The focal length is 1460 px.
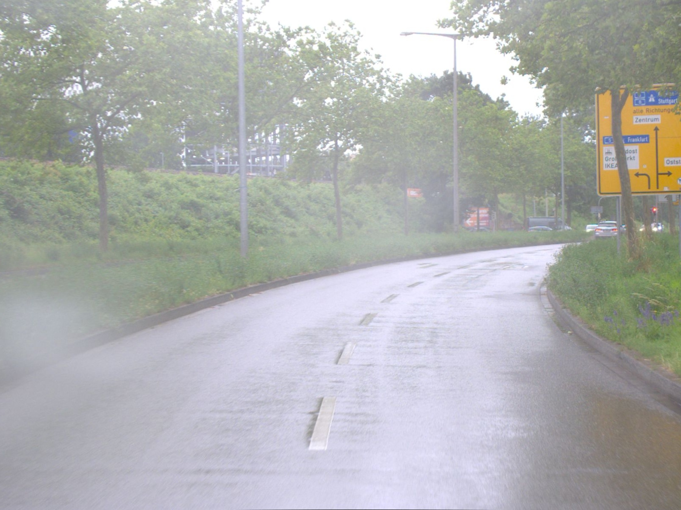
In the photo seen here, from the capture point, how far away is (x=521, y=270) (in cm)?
4204

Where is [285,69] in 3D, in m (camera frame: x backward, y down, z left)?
(-66.56, -8.41, 2.53)

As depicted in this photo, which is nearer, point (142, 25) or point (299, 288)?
point (299, 288)

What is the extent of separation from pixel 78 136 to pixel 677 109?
23589 mm

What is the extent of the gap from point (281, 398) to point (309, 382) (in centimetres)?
146

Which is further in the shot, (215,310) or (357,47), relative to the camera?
(357,47)

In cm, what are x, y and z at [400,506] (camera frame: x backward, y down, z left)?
(-786, 135, -32)

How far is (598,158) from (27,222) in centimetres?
4151

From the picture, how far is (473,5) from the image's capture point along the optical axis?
3481 centimetres

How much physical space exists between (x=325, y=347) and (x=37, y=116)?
34.9m

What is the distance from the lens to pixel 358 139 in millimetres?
77574

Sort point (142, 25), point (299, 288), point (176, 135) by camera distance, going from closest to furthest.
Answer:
point (299, 288)
point (142, 25)
point (176, 135)

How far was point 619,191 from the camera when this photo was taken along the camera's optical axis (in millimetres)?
41600

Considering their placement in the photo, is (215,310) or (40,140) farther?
(40,140)

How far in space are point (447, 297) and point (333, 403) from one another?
3029 centimetres

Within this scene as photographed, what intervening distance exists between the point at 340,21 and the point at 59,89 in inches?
1137

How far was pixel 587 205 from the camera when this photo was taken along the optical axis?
41758mm

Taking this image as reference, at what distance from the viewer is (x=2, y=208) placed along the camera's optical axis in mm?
74540

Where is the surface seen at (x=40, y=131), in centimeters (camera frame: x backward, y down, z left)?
(-5332, -448, 1093)

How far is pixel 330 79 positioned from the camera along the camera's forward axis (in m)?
67.2

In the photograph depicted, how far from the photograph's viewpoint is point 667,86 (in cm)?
4119

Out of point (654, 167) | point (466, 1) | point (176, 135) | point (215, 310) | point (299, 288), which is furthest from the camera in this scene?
point (176, 135)

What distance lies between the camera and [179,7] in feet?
155
